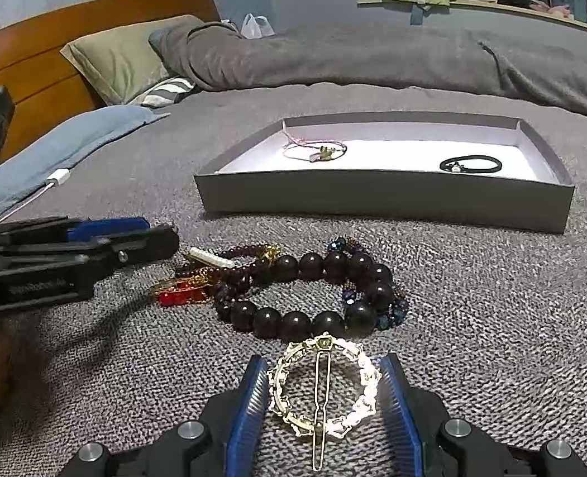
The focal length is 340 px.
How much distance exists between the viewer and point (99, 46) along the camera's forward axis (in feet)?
3.221

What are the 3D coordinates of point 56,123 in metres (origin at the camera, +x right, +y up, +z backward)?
(-0.843, 0.435, -0.966)

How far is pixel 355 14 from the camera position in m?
1.951

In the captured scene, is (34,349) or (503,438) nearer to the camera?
(503,438)

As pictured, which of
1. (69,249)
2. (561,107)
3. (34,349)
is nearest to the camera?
(69,249)

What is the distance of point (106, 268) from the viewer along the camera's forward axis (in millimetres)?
151

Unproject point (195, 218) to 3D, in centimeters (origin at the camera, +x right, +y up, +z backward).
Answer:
(-8.6, 1.9, -29.4)

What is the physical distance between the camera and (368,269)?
0.562 ft

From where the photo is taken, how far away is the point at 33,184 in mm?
586

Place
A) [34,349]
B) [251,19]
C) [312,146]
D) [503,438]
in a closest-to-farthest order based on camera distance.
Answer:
1. [503,438]
2. [34,349]
3. [312,146]
4. [251,19]

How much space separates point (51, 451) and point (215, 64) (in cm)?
112.7

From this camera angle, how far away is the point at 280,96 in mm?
745

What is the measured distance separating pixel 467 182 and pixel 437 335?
0.360 ft

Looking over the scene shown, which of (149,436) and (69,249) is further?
(69,249)

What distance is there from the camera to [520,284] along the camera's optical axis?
15.2 cm

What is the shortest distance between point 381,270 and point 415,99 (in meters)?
0.537

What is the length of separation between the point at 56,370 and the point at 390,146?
1.209ft

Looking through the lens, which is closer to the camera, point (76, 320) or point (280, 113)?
point (76, 320)

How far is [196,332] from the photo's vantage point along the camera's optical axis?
0.166 meters

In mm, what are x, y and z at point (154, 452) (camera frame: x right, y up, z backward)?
(-33, -47, -63)

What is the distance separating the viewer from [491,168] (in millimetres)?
273

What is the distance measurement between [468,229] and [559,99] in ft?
1.963

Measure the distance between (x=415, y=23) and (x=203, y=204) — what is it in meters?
2.202
